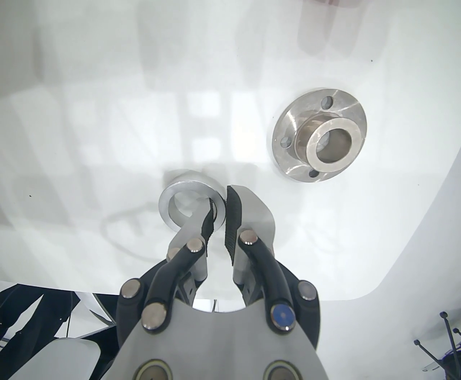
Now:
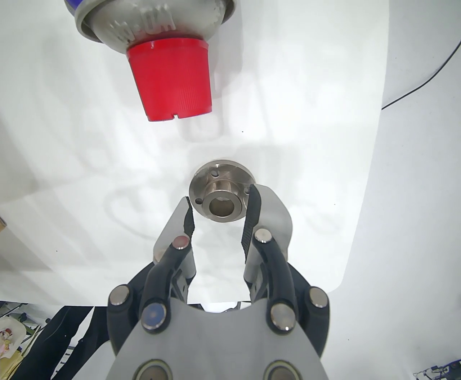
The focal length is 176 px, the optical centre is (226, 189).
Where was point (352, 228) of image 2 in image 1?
[417, 218]
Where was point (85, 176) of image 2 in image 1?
[129, 81]
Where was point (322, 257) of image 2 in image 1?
[375, 251]
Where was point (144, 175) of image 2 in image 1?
[217, 95]
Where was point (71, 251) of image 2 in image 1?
[57, 200]
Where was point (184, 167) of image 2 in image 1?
[276, 96]
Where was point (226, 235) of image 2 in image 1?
[284, 205]
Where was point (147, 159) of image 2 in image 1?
[231, 73]
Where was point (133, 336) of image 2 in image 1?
on the gripper
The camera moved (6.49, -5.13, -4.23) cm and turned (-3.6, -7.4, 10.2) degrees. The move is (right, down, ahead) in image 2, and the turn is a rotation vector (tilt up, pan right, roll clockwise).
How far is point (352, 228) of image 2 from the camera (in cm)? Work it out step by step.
Same point in image 1: (417, 218)
Lens distortion: too large to triangulate
Depth ≈ 16.0 cm
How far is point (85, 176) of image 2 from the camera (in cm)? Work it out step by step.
Same point in image 1: (129, 81)
Lens distortion: too large to triangulate
Depth ≈ 14.9 cm
